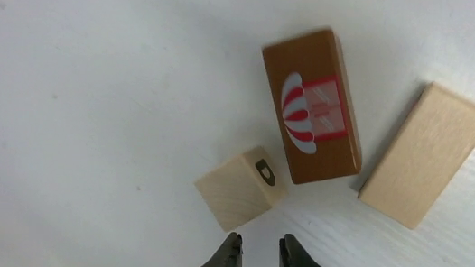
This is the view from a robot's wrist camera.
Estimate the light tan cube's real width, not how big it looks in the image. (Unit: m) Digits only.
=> 0.040
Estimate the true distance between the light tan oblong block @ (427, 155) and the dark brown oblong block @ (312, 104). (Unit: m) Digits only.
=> 0.056
